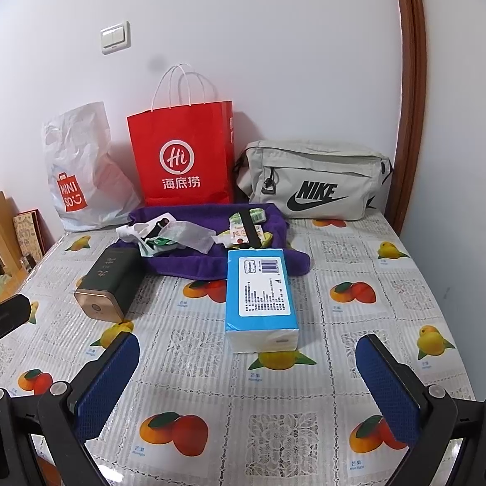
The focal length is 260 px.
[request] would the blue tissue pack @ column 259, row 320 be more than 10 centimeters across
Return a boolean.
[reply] false
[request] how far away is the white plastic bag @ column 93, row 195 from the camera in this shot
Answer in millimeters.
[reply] 515
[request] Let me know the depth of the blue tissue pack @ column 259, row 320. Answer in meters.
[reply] 0.303
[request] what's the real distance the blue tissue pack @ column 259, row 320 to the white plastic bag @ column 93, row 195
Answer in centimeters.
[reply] 49.2
